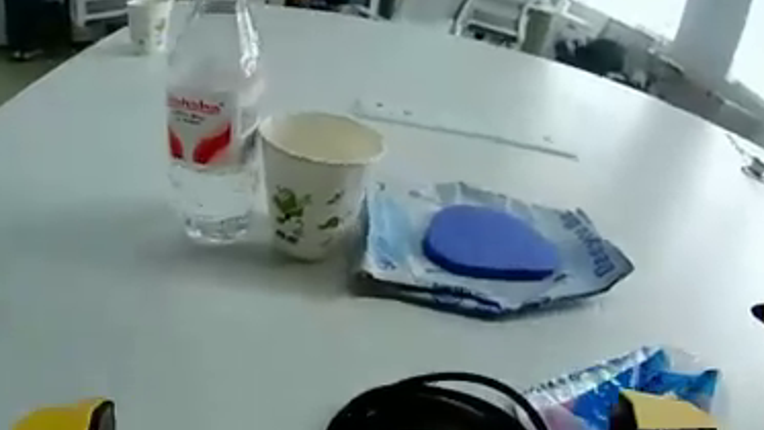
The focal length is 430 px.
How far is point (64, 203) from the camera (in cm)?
28.9
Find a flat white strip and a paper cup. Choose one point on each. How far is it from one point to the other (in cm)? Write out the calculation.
Flat white strip: pixel (459, 127), depth ≈ 50.4 cm
Paper cup: pixel (318, 185), depth ≈ 24.2 cm
Difference across the image ≈ 17.8 cm
Depth difference = 50.4 - 24.2 = 26.2 cm
Total distance = sqrt(difference across the image^2 + depth difference^2) = sqrt(17.8^2 + 26.2^2) = 31.7 cm
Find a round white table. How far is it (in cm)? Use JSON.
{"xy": [21, 291], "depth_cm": 21.7}
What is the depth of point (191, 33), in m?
0.206
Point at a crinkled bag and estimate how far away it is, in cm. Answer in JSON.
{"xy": [584, 259], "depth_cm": 30.9}
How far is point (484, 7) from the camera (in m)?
2.834
